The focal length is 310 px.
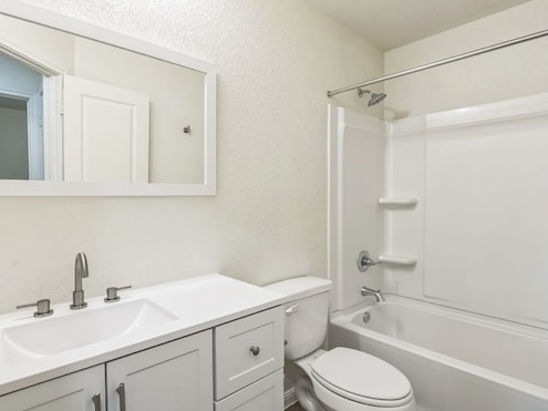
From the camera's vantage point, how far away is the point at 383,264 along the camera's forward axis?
255 centimetres

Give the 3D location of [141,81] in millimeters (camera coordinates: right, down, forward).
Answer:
(-551, -517, 1294)

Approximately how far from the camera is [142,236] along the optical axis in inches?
51.7

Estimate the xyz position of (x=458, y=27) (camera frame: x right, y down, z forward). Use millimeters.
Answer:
(1348, -1301, 2208)

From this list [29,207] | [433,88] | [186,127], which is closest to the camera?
[29,207]

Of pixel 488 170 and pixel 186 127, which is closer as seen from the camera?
pixel 186 127

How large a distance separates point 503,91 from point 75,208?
254 centimetres

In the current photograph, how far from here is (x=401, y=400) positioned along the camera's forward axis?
1306 mm

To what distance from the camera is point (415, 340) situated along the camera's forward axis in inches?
90.5

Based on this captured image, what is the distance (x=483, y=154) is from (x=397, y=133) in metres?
0.63

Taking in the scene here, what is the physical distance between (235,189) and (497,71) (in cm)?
195

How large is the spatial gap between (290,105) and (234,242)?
88 cm

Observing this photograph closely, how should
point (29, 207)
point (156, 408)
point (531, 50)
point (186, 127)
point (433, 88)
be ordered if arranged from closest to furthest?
point (156, 408) < point (29, 207) < point (186, 127) < point (531, 50) < point (433, 88)

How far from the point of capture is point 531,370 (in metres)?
1.82

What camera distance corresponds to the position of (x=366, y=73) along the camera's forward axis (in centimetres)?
243

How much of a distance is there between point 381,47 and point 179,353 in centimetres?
264

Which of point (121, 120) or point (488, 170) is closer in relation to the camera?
point (121, 120)

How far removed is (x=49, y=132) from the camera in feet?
3.54

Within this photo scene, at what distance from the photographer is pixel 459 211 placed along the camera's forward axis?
7.18 ft

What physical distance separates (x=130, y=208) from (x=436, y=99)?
7.44 ft

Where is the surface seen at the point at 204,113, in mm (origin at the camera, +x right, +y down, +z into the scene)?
(-330, -439, 1479)

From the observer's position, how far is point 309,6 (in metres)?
1.96

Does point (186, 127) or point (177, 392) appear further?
point (186, 127)
